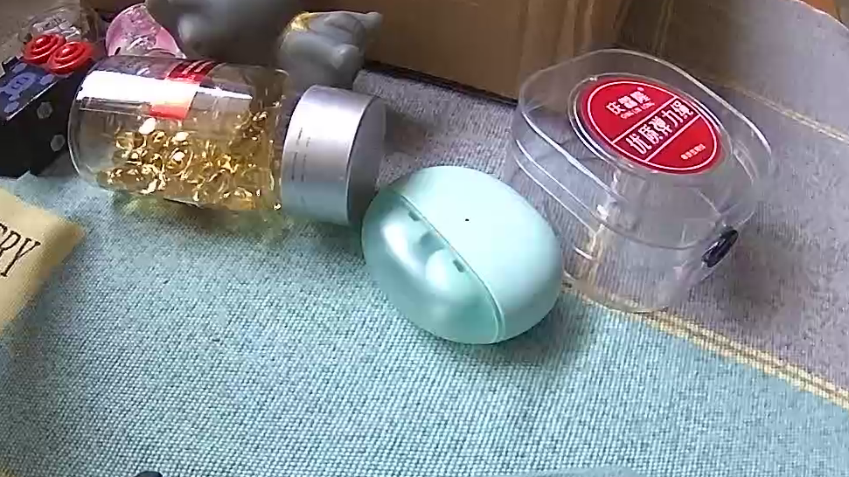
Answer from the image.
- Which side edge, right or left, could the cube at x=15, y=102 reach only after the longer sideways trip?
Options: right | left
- right
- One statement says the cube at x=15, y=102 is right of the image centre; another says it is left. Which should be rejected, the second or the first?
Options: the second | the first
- the first
